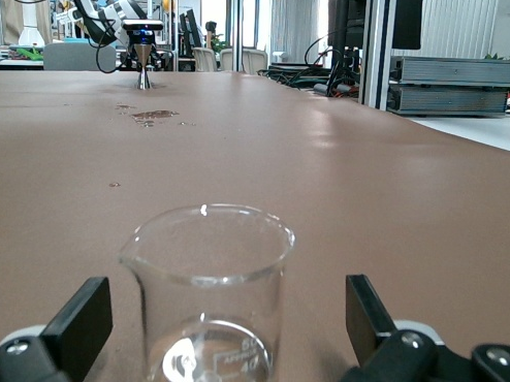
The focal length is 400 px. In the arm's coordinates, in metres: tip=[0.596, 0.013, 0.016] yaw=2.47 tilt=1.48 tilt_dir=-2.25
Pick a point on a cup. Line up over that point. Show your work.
Cup: at (206, 263)
Where the gripper would land: (228, 329)
Error right in the picture ≈ -0.014 m
Error up in the picture ≈ 0.053 m
Picture right, in the arm's axes = (cos(yaw), sin(yaw)) = (cos(2.47), sin(2.47)) = (-0.783, 0.622)
Picture up, in the arm's axes = (-sin(yaw), cos(yaw)) = (-0.622, -0.783)
Move = error right × picture right + error up × picture up = -0.014 × (-0.783, 0.622) + 0.053 × (-0.622, -0.783) = (-0.022, -0.050) m
Goal = tip + move = (0.596, 0.013) + (-0.022, -0.050) = (0.574, -0.037) m
Length of the move = √((-0.022)² + (-0.050)²) = 0.055 m
Lined up before moving (within 0.02 m)? 0.055 ≥ 0.02, so no
